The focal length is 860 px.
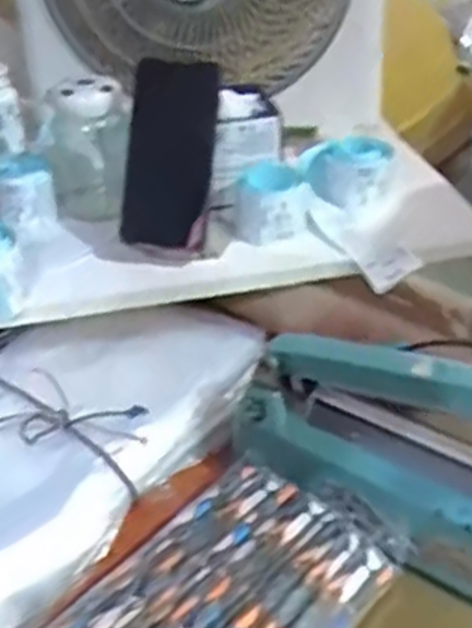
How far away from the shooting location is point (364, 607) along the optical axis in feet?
1.911

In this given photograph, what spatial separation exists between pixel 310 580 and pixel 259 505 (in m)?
0.074

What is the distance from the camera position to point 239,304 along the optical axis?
809mm

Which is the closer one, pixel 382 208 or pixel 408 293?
pixel 408 293

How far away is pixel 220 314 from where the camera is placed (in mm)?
801

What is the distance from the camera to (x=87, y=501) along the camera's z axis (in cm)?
65.1

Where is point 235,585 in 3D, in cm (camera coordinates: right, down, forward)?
(0.0, 17.3, 57.2)

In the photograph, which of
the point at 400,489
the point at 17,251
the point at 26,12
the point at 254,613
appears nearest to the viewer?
the point at 254,613

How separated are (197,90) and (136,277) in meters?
0.168

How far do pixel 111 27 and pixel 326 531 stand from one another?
23.92 inches

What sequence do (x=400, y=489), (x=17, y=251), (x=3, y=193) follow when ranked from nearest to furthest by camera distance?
(x=400, y=489) < (x=17, y=251) < (x=3, y=193)

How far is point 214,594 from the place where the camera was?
0.567 metres

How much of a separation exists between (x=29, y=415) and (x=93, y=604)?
0.561 ft

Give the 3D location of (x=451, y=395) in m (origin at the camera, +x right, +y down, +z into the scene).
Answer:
(0.143, 0.054, 0.571)

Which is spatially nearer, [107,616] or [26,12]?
[107,616]

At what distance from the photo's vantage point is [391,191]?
0.816 m

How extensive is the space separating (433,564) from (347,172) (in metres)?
0.359

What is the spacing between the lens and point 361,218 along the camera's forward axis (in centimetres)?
81.3

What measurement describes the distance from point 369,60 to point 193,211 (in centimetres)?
28.7

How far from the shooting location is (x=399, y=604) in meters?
0.598

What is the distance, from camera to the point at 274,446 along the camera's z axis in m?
0.678

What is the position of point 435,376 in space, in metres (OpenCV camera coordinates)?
(0.132, 0.041, 0.572)

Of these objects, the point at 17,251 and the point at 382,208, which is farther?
the point at 382,208
